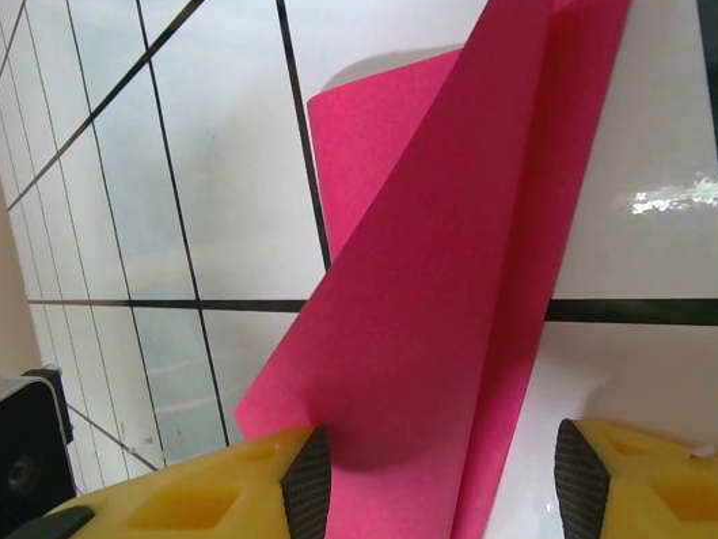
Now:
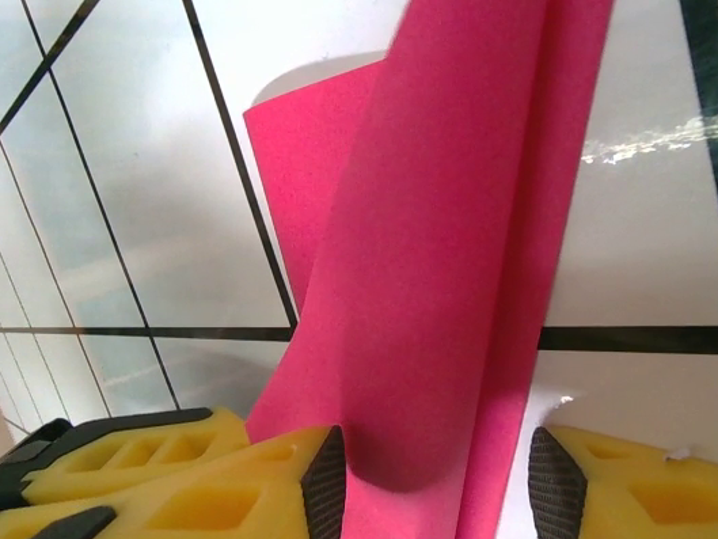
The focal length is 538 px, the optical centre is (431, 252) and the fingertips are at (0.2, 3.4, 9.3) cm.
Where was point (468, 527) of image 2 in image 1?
[469, 499]
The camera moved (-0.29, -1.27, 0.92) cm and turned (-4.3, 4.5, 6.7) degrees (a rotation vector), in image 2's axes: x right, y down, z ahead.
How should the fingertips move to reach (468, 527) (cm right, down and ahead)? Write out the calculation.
In image 1: (469, 499)
Lens distortion: small
With the camera's turn undone = (469, 499) rotated by (4.3, -4.5, -6.7) degrees = (451, 447)
Shift in y = 447 - 527 = -80 px
Pixels from centre = 447 - 252 = 195 px
Depth = (focal length · move down - pixels from centre · move ahead) / shift = (538 · (-1.27) - 195 · 0.92) / (-80) = (-683.26 - 179.4) / (-80) = -862.66 / (-80) = 10.8 cm
Right of the camera = (x - centre x) · depth / focal length = (468 - 431) · 10.8 / 538 = 0.7 cm
Down from the camera = (y - centre y) · depth / focal length = (527 - 252) · 10.8 / 538 = 5.5 cm
From the fingertips = (right, down, depth) - fingertips = (0.7, 5.5, 10.8) - (0.2, 3.4, 9.3) = (0.5, 2.1, 1.5) cm
If I closed now, would that point be between the fingertips? no
